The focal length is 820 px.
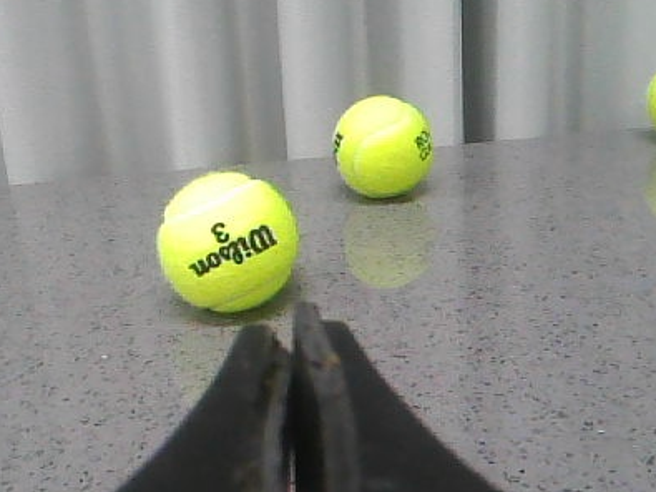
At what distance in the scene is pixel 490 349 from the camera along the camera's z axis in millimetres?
347

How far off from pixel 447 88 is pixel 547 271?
0.885 feet

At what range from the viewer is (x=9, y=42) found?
593 mm

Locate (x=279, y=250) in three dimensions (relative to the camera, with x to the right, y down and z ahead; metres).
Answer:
(-0.022, 0.002, 0.374)

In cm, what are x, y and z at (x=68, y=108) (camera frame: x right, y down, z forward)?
(-20.3, -10.7, 63.0)

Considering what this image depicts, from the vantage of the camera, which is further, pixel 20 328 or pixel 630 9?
pixel 630 9

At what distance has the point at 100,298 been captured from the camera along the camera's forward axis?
16.42 inches

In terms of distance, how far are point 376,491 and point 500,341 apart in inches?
11.48

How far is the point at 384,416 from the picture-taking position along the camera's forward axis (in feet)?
0.283

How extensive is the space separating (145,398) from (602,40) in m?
0.506

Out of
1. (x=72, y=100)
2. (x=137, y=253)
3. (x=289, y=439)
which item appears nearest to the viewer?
(x=289, y=439)

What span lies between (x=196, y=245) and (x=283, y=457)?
0.925 feet

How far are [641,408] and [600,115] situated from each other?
1.432 ft

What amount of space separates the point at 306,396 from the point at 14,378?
0.283 meters

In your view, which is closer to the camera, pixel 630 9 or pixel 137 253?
pixel 137 253

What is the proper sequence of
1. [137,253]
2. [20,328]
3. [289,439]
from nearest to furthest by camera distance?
1. [289,439]
2. [20,328]
3. [137,253]

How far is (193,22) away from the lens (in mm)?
604

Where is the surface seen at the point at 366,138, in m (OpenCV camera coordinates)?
(0.024, -0.067, 0.507)

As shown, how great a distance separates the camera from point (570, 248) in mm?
445

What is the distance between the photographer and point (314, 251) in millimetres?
461

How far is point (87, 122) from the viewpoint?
64.0 cm

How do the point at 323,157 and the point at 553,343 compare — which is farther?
the point at 323,157

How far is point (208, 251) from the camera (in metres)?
0.361
